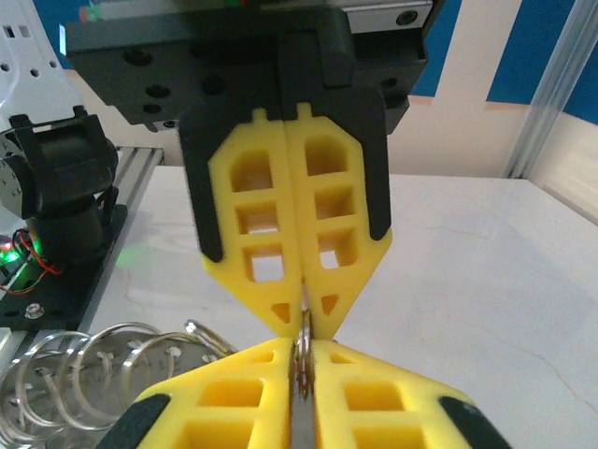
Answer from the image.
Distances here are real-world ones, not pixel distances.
As the crow flies, pixel [476, 115] to pixel [333, 350] is 75.8 cm.
Seen from the camera, pixel [247, 355] lies at a depth of 7.9 cm.
The straight-line distance between pixel [585, 151] and pixel [247, 355] is 78.7 cm.
The depth offset of pixel [462, 128] relative to pixel [234, 226] is 63.1 cm.
The real-world distance between pixel [234, 226] and pixel [462, 128] is approximately 74.4 cm.
